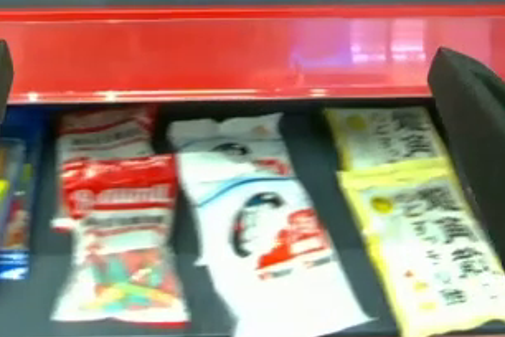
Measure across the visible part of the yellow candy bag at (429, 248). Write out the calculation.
Actual size ≈ 17.4 cm
Edge pixels: (395, 164), (463, 329)
Size in pixels = sqrt((463 - 395)^2 + (329 - 164)^2) = 178 px
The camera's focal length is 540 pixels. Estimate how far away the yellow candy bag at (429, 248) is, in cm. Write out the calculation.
Distance = focal length * actual size / size in pixels = 540 * 17.4 / 178 = 52.8 cm
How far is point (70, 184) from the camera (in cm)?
56.3
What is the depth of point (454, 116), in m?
0.120
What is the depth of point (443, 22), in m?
0.221
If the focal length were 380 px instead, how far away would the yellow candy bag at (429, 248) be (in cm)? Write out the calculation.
Distance = focal length * actual size / size in pixels = 380 * 17.4 / 178 = 37.1 cm
